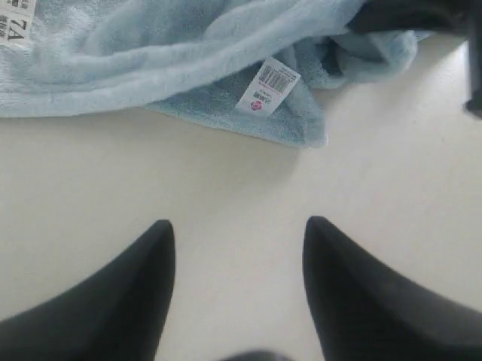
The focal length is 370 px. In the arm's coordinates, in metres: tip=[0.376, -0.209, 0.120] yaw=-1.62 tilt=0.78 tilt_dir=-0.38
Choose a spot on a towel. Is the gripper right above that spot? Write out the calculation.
Towel: at (65, 74)
Going straight down, the gripper lands at: (176, 285)
Error right in the image ~ -0.088 m
Error up in the image ~ 0.144 m
Image right, in the arm's axes = (cos(yaw), sin(yaw)) = (cos(-1.62), sin(-1.62)) = (-0.049, -0.999)
Image up, in the arm's axes = (-sin(yaw), cos(yaw)) = (0.999, -0.049)
Move = error right * image right + error up * image up = -0.088 * (-0.049, -0.999) + 0.144 * (0.999, -0.049) = (0.148, 0.081) m
Goal = tip + move = (0.376, -0.209) + (0.148, 0.081) = (0.524, -0.128) m
Distance to move = sqrt(0.148**2 + 0.081**2) = 0.169 m
Lined up (within 0.02 m)? 0.169 >= 0.02, so no
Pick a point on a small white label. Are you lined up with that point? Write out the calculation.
Small white label: at (275, 80)
Going straight down, the gripper lands at: (176, 285)
Error right in the image ~ 0.051 m
Error up in the image ~ 0.134 m
Image right, in the arm's axes = (cos(yaw), sin(yaw)) = (cos(-1.62), sin(-1.62)) = (-0.049, -0.999)
Image up, in the arm's axes = (-sin(yaw), cos(yaw)) = (0.999, -0.049)
Move = error right * image right + error up * image up = 0.051 * (-0.049, -0.999) + 0.134 * (0.999, -0.049) = (0.131, -0.058) m
Goal = tip + move = (0.376, -0.209) + (0.131, -0.058) = (0.507, -0.267) m
Distance to move = sqrt(0.131**2 + (-0.058)**2) = 0.143 m
Lined up (within 0.02 m)? 0.143 >= 0.02, so no
